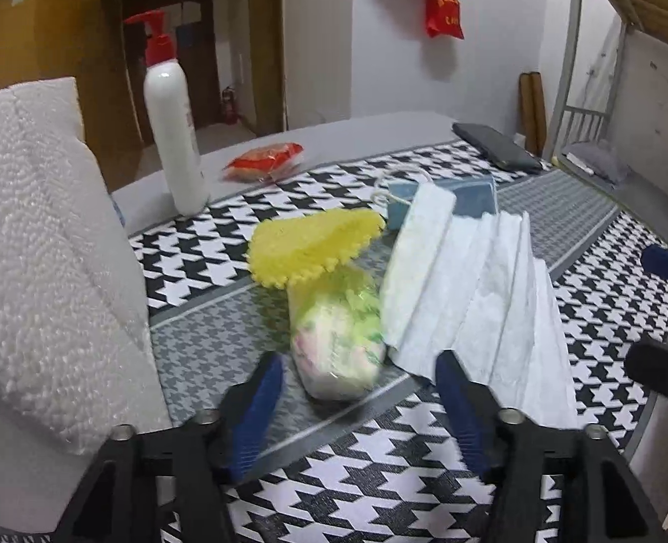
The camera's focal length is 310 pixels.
(1) The spot at pixel <198, 90> — depth?
[a] 139 cm
[b] 585 cm
[c] 285 cm
Solution: c
(2) Is the spot at pixel <568, 241> nearer the camera than the spot at pixel <532, 51> is?
[a] Yes
[b] No
Solution: a
(3) Need to know the nearer one: the spot at pixel <212, 193> or the spot at pixel <337, 433>.
[a] the spot at pixel <212, 193>
[b] the spot at pixel <337, 433>
Solution: b
(4) The spot at pixel <194, 43> closer than 500 cm to the lens?
[a] No
[b] Yes
Solution: b
(5) Depth of the spot at pixel <491, 171> from the viewer?
[a] 32 cm
[b] 328 cm
[c] 151 cm
[d] 70 cm
Solution: a
